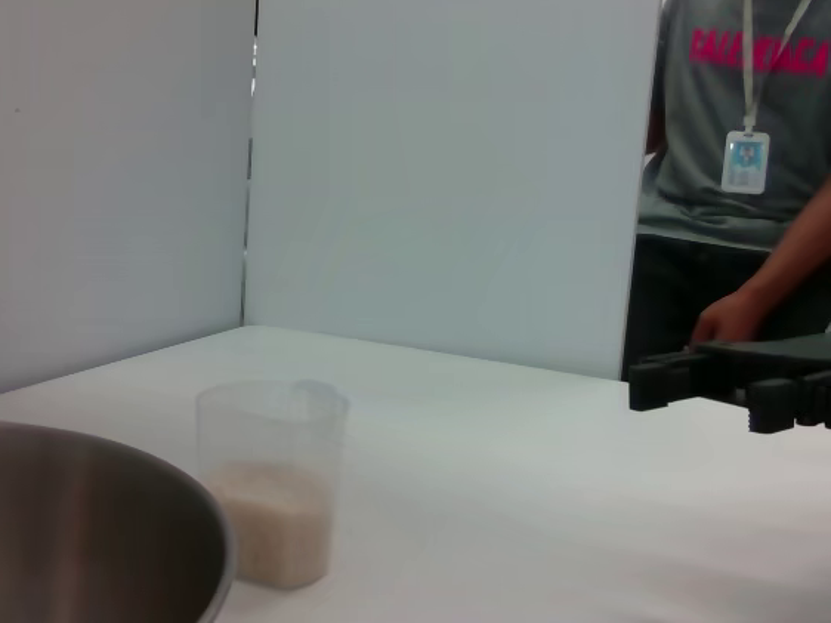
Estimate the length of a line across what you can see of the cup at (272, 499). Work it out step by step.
True size ≈ 9.2 cm
Edge pixels: (272, 382), (272, 586)
Apparent size = 586 − 382 = 204 px
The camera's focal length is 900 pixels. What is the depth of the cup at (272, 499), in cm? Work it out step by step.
Depth = focal length × true size ÷ apparent size = 900 × 9.2 ÷ 204 = 40.6 cm
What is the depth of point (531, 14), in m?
0.818
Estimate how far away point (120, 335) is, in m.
0.782
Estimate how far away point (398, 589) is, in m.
0.402
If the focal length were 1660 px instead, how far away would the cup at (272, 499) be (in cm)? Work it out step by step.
Depth = focal length × true size ÷ apparent size = 1660 × 9.2 ÷ 204 = 74.9 cm
